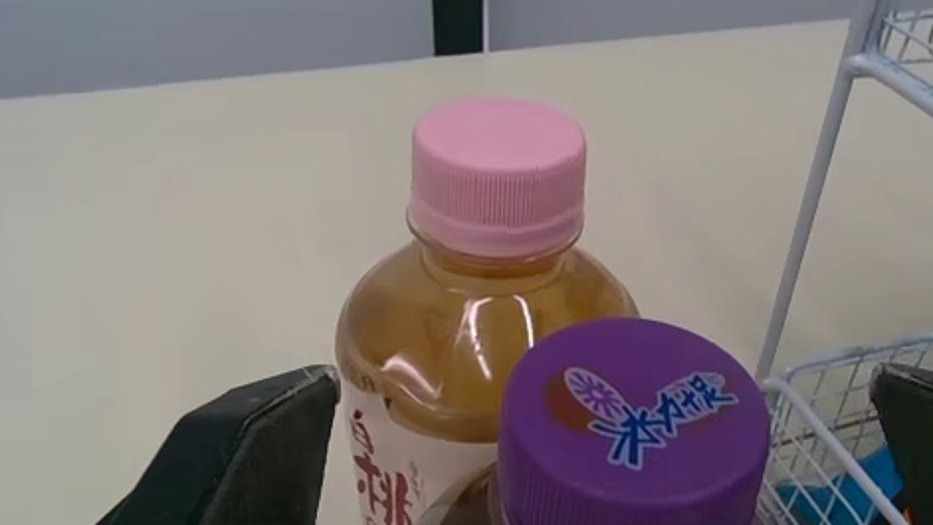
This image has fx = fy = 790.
With a dark bar growing down from the image's top, would the pink cap seen at (496,161) stay uncovered longer than the purple cap seen at (632,438)? Answer in JSON. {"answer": "no"}
A person stands in front of the camera, facing it. Which of their hands, left or right, is nearer to the purple cap seen at (632,438)? Answer in JSON. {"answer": "left"}
Would the camera flash's light be stronger by the time it reached the purple cap seen at (632,438) than at the pink cap seen at (496,161)? Answer in JSON. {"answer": "yes"}
Would the purple cap seen at (632,438) have a bigger row number than the pink cap seen at (496,161) in an image array where row 0 is the top? Answer in JSON. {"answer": "yes"}
